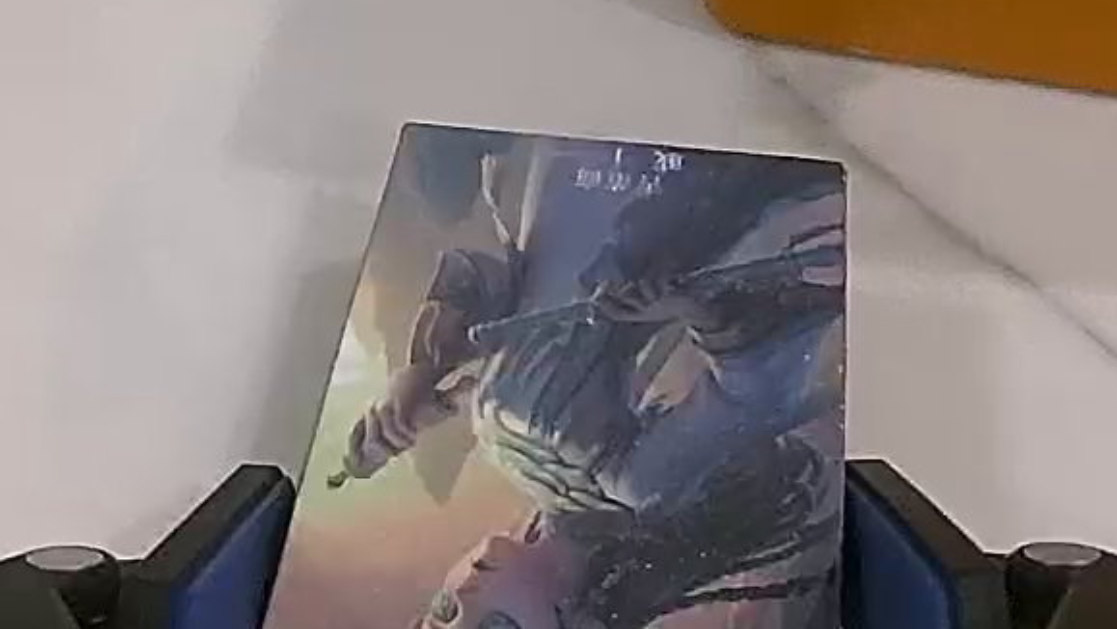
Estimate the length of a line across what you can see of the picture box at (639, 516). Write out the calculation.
True size ≈ 5.2 cm
Edge pixels: (301, 487), (839, 534)
Size in pixels = √((839 − 301)² + (534 − 487)²) = 540 px
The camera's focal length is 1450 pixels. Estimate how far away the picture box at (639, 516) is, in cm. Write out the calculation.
Depth = focal length × true size / size in pixels = 1450 × 5.2 / 540 = 14.0 cm
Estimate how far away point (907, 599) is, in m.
0.12
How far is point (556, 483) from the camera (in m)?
0.14
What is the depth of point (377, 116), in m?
0.21
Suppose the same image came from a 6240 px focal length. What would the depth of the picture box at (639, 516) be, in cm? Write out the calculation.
Depth = focal length × true size / size in pixels = 6240 × 5.2 / 540 = 60.1 cm
